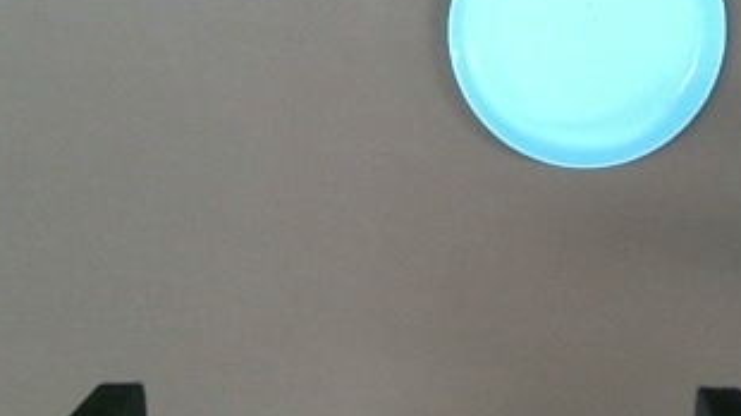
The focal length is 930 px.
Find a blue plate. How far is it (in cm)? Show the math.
Position in the image: (591, 5)
Edge pixels: (450, 29), (725, 29)
Size in the image = 725 − 450 = 275 px
True size ≈ 18.5 cm
Depth = focal length × true size / size in the image = 930 × 18.5 / 275 = 62.6 cm
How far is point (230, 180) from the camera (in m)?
0.658
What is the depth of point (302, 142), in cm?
65.4
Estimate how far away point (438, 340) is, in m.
0.670
